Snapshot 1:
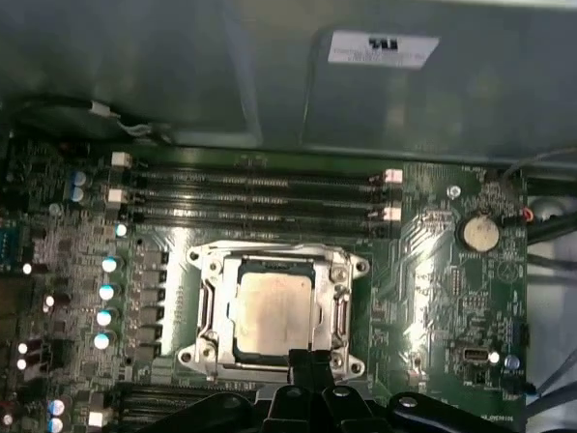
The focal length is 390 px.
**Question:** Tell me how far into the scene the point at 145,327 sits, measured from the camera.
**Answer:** Close to 0.207 meters.

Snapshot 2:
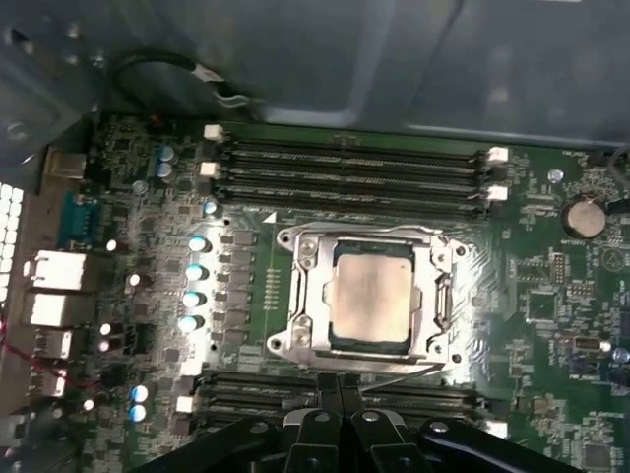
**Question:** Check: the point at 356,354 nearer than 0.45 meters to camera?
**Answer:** Yes.

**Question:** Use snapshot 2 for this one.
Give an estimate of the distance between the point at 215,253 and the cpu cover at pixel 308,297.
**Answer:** Looks like 0.054 meters.

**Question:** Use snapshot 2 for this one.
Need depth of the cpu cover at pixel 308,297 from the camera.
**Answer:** 0.200 meters or so.

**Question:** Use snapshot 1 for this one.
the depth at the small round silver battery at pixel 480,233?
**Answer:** Approximately 0.214 meters.

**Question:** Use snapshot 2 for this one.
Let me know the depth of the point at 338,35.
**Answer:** The depth is 0.143 meters.

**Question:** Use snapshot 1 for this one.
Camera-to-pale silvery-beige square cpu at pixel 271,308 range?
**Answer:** Roughly 0.206 meters from the viewpoint.

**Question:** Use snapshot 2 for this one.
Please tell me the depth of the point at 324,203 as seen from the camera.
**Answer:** Looks like 0.210 meters.

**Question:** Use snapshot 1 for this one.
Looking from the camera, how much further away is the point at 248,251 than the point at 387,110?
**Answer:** I'd say 0.054 meters.

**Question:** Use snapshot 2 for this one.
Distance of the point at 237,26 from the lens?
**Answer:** Approximately 0.143 meters.

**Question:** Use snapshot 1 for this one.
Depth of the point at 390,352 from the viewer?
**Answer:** 0.212 meters, roughly.

